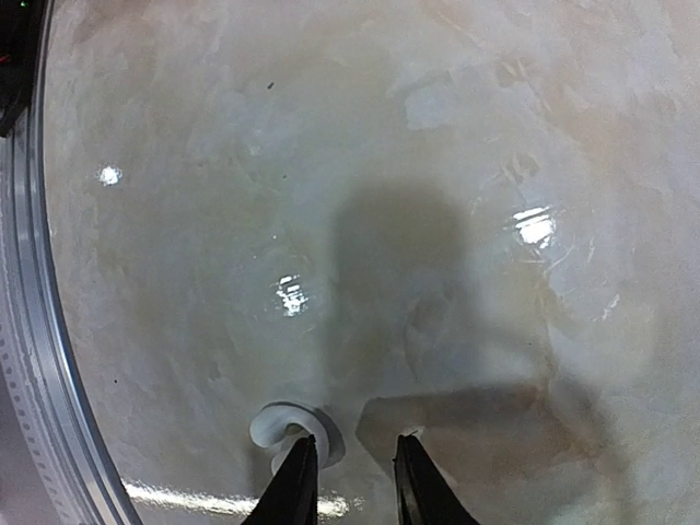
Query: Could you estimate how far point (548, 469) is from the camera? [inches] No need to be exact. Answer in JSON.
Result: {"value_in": 4}
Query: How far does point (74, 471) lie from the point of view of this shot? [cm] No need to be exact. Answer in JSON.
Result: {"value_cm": 17}
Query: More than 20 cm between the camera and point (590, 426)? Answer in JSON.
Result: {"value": false}
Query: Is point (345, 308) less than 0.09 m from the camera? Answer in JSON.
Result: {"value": false}
